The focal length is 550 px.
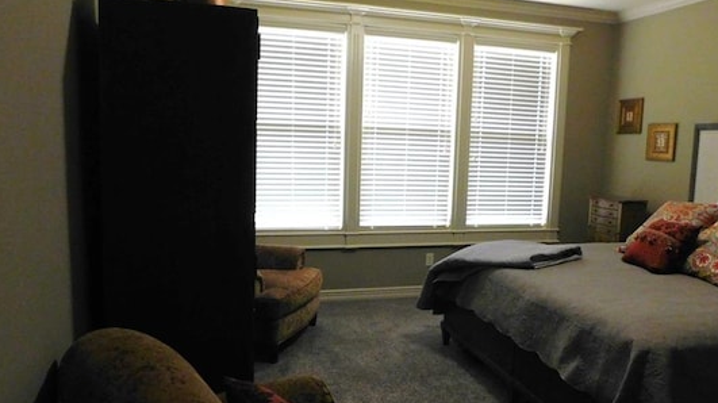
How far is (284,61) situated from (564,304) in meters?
2.94

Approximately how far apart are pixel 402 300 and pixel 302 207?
1.17 metres

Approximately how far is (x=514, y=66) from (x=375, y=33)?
131 cm

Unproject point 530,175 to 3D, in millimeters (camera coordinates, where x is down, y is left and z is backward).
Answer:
(-244, -1591, -5062)

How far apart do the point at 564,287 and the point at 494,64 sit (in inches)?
109

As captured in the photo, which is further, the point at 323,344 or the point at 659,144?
the point at 659,144

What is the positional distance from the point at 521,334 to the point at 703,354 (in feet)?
2.76

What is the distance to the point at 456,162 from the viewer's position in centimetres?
482

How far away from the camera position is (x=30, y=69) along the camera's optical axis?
1191 mm

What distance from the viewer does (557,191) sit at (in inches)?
201

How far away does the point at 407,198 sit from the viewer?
4.77 meters

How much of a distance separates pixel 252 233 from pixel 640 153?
4.11m

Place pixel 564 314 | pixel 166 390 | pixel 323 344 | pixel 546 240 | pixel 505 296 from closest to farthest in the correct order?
pixel 166 390 < pixel 564 314 < pixel 505 296 < pixel 323 344 < pixel 546 240

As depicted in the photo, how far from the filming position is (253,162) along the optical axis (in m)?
1.83

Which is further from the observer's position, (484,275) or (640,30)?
(640,30)

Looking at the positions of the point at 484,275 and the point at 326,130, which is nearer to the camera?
the point at 484,275

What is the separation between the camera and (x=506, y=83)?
4873 mm

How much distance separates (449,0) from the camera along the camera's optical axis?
15.2 feet

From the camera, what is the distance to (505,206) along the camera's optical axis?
503cm

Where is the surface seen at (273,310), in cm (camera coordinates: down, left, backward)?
(64, 50, -328)

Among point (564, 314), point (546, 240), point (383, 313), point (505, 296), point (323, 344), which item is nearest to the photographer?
point (564, 314)

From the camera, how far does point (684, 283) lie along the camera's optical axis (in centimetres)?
268

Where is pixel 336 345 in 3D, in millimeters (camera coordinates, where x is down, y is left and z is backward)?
(951, 150, -3640)
